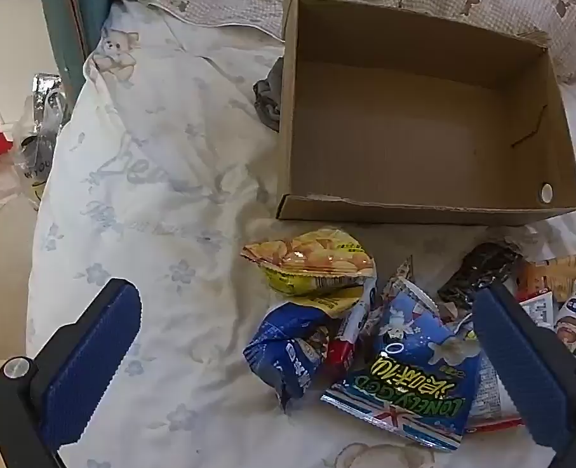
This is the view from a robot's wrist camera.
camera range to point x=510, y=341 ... 8.3 cm
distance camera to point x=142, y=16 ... 54.0 cm
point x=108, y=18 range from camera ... 54.4 cm
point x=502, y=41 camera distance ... 32.0 cm
